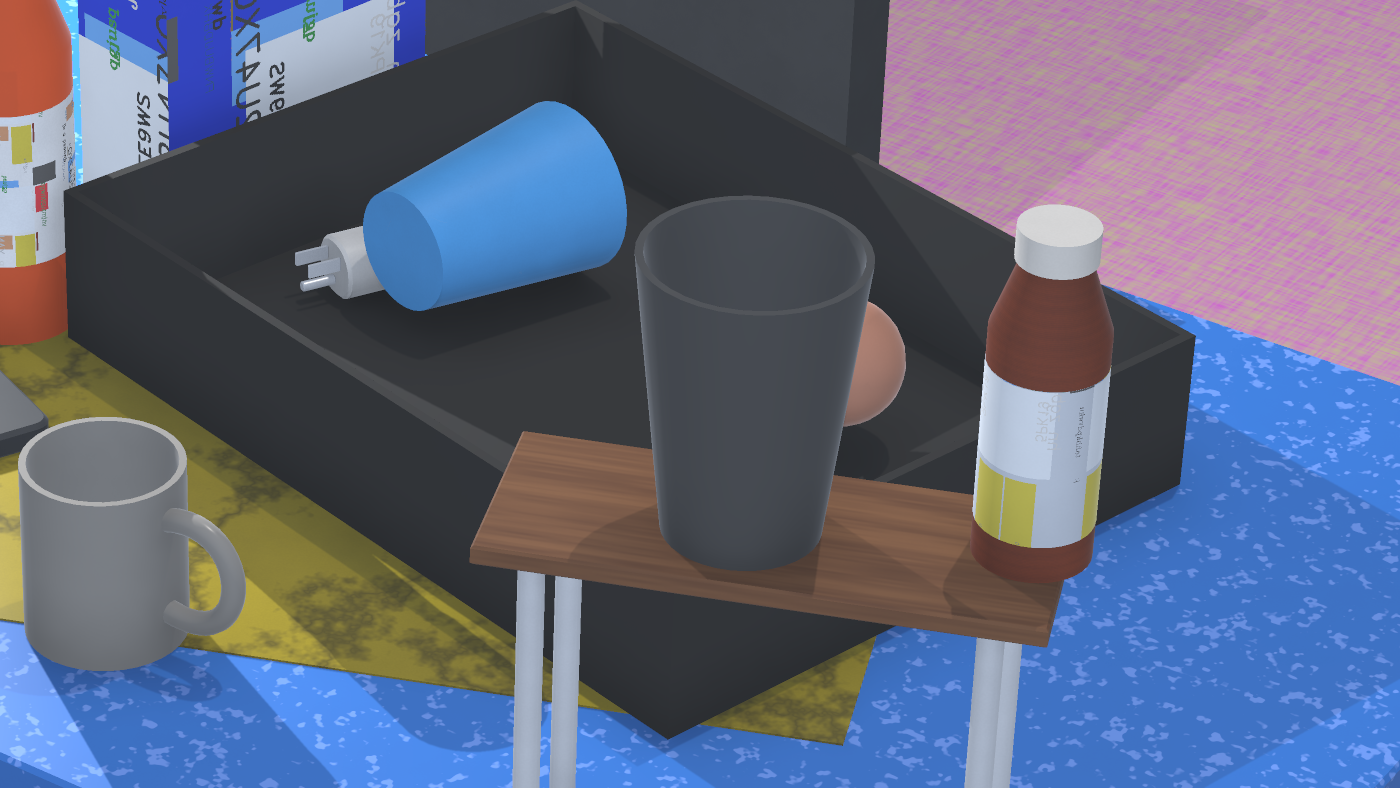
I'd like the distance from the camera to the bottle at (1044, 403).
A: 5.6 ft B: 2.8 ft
A
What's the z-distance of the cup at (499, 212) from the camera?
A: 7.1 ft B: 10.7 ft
A
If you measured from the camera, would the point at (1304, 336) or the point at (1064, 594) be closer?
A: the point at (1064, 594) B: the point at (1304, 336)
A
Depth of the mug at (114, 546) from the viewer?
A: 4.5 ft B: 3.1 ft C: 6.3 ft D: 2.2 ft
C
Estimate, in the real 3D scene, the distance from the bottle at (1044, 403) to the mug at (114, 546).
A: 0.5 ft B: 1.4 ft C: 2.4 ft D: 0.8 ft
B
